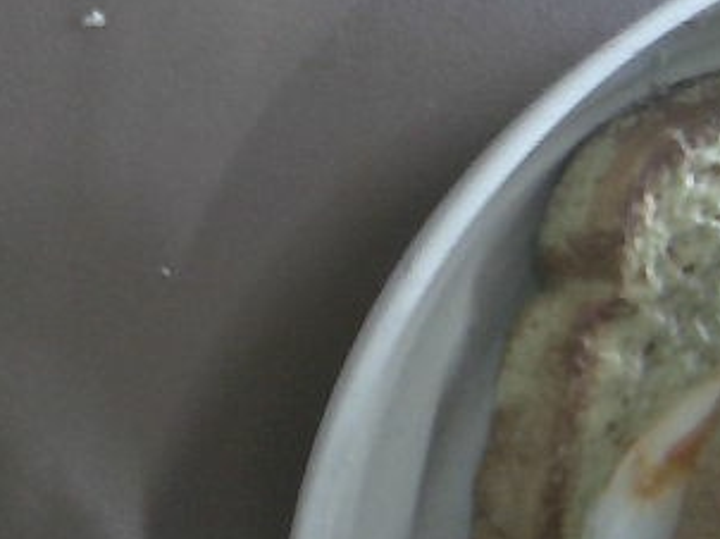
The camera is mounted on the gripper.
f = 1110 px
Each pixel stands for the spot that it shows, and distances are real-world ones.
est. distance the point at (x=172, y=234) to the point at (x=652, y=106): 71 millimetres
depth to the point at (x=716, y=368): 161 millimetres
viewer distance to the point at (x=172, y=234): 156 millimetres
